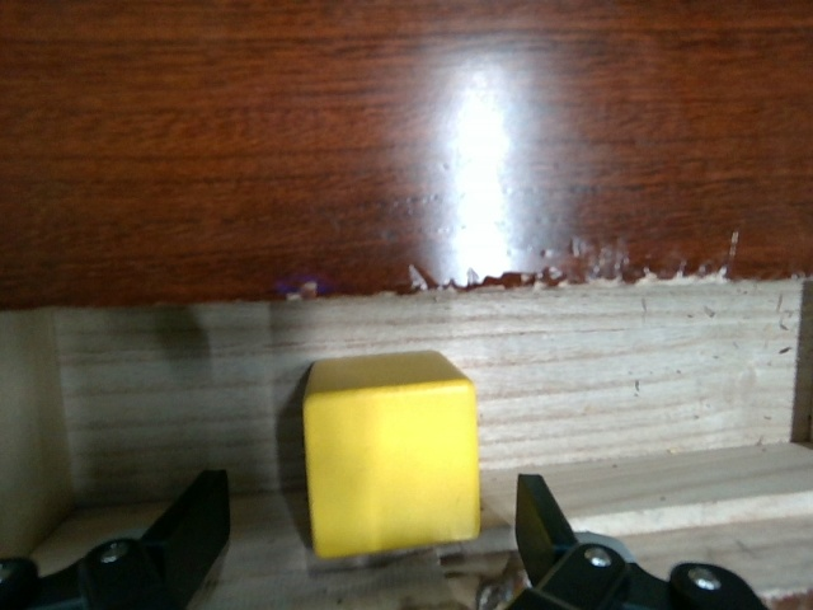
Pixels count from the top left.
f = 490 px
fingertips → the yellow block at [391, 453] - 2.7 cm
